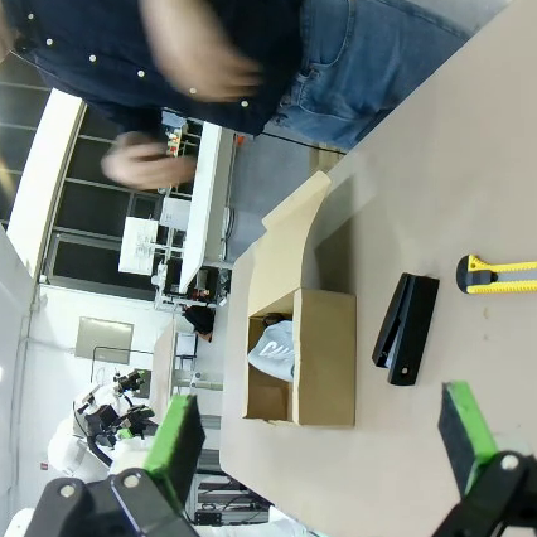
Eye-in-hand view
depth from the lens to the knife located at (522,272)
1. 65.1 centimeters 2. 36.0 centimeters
2
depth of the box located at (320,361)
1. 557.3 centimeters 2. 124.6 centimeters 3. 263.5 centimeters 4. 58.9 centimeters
4
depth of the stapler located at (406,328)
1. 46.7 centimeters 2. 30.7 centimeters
1
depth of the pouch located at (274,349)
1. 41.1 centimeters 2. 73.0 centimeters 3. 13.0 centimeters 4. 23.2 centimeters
2
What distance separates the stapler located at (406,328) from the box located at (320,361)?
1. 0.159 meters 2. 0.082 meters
1
